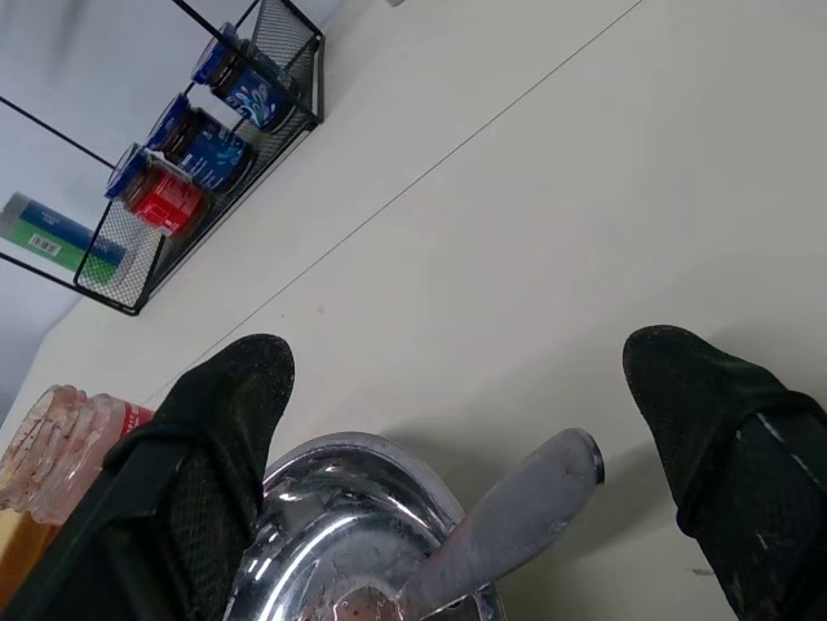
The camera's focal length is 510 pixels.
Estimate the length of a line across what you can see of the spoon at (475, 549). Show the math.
Real size ≈ 1.5 cm
Endpoints: (457, 525), (498, 579)
Size in the image = √((498 − 457)² + (579 − 525)²) = 68 px
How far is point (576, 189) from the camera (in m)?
0.181
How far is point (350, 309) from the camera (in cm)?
24.8
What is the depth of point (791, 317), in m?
0.115
